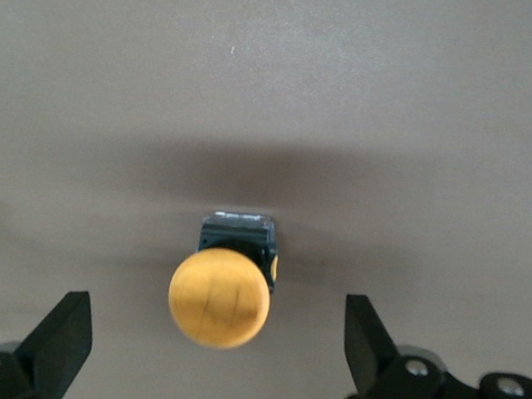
Q: Give me the width of the yellow button located at <219, 297>, please. In cm, please.
A: 3.9cm
Q: Where along the depth axis is the yellow button located at <219, 297>, counting from the camera in cm?
A: 16.5cm
